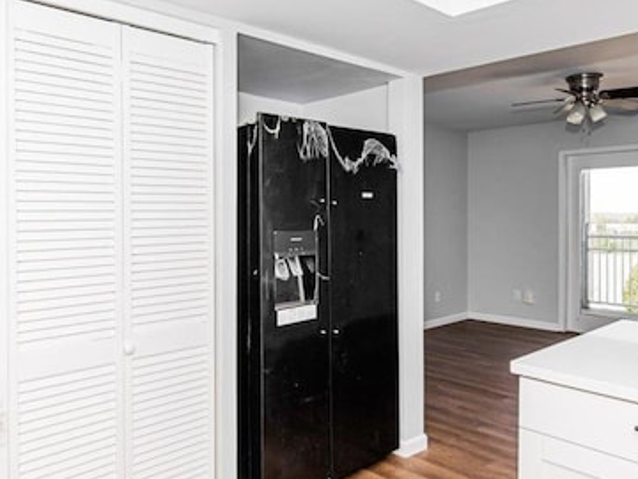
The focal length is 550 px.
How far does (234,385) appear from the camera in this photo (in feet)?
8.05

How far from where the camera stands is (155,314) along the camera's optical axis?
7.27ft

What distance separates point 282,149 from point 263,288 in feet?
2.06

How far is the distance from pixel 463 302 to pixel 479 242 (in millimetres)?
802

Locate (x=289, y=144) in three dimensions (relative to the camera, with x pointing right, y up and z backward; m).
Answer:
(-0.13, 0.44, -2.54)

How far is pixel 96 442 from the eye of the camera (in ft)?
6.83

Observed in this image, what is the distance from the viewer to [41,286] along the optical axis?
1950 millimetres

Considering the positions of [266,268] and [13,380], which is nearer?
[13,380]

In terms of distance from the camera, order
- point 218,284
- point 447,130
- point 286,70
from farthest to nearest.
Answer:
point 447,130, point 286,70, point 218,284

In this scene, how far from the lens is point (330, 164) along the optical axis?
2.72 meters

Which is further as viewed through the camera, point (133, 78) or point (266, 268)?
point (266, 268)

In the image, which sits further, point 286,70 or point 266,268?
point 286,70

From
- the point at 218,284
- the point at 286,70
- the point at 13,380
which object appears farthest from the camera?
the point at 286,70

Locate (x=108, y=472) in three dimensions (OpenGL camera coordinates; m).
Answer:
(-0.75, -0.84, -2.11)

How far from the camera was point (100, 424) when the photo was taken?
209cm

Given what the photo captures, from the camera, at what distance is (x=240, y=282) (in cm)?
261

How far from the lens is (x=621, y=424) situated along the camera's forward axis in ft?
4.77

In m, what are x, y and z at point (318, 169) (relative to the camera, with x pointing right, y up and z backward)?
(0.00, 0.34, -2.66)

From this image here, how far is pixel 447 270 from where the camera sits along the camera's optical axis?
263 inches

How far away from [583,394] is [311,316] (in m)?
1.39

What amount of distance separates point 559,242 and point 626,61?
2.85 metres

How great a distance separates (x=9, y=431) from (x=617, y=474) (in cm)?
186

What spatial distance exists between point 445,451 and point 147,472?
68.5 inches
